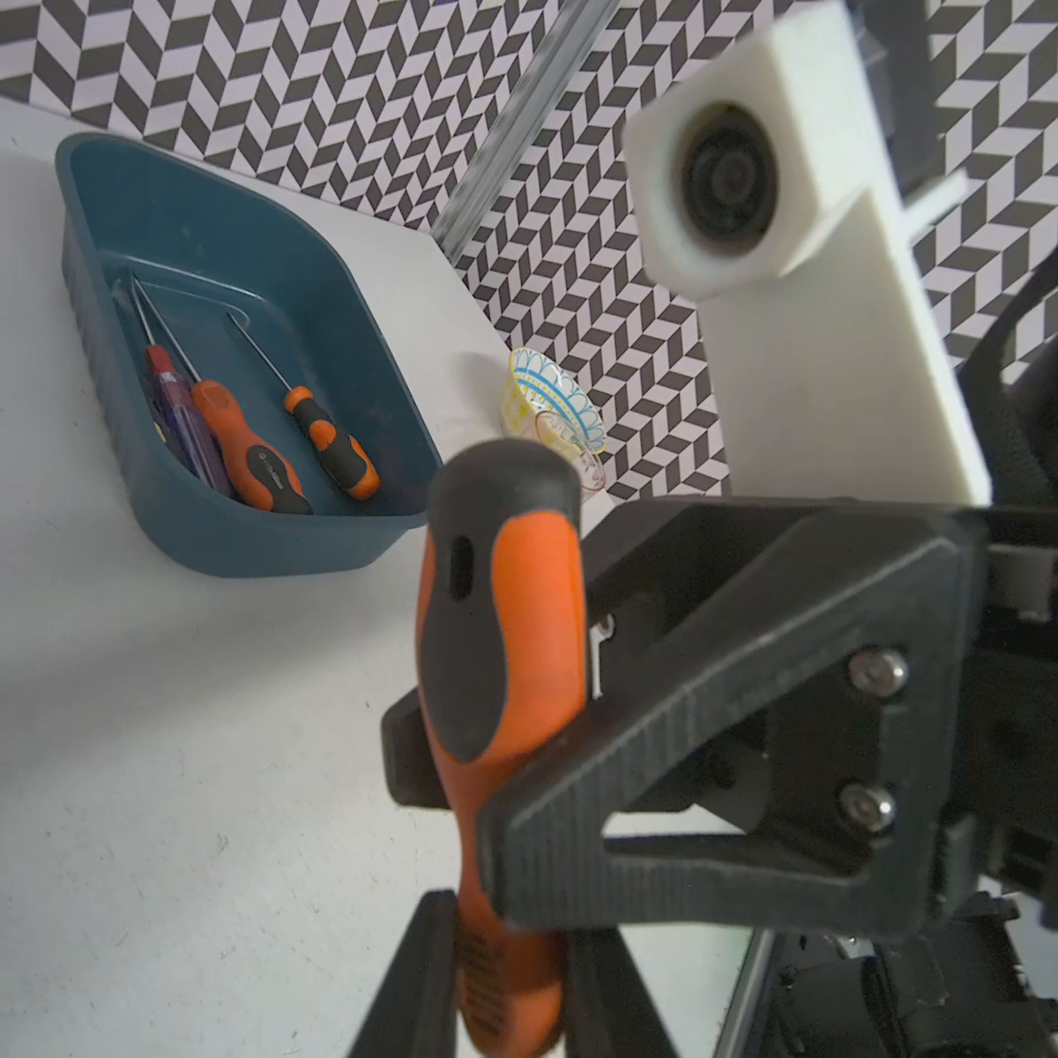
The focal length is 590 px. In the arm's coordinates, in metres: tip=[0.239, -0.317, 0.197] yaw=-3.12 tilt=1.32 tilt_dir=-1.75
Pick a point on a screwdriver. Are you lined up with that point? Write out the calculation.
Screwdriver: at (502, 641)
Where the gripper would land if lowered vertically: (470, 890)
Offset right in the image ≈ -0.017 m, after correcting for the viewing angle (in raw pixels, the point is right of the landing spot)
Offset up in the image ≈ 0.021 m
Image right, in the arm's axes = (cos(yaw), sin(yaw)) = (cos(-3.12), sin(-3.12)) = (-1.000, -0.022)
Image up, in the arm's axes = (-sin(yaw), cos(yaw)) = (0.022, -1.000)
Move = offset right × image right + offset up × image up = -0.017 × (-1.000, -0.022) + 0.021 × (0.022, -1.000) = (0.017, -0.021) m
Goal = tip + move = (0.239, -0.317) + (0.017, -0.021) = (0.256, -0.338) m
Length of the move = √(0.017² + (-0.021)²) = 0.027 m
Lined up (within 0.02 m)? 0.027 ≥ 0.02, so no
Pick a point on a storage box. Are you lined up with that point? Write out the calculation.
Storage box: at (282, 550)
Where the gripper would land if lowered vertically: (470, 890)
Offset right in the image ≈ -0.009 m
Offset up in the image ≈ 0.179 m
Image right, in the arm's axes = (cos(yaw), sin(yaw)) = (cos(-3.12), sin(-3.12)) = (-1.000, -0.022)
Image up, in the arm's axes = (-sin(yaw), cos(yaw)) = (0.022, -1.000)
Move = offset right × image right + offset up × image up = -0.009 × (-1.000, -0.022) + 0.179 × (0.022, -1.000) = (0.013, -0.179) m
Goal = tip + move = (0.239, -0.317) + (0.013, -0.179) = (0.252, -0.496) m
Length of the move = √(0.013² + (-0.179)²) = 0.179 m
Lined up (within 0.02 m)? 0.179 ≥ 0.02, so no
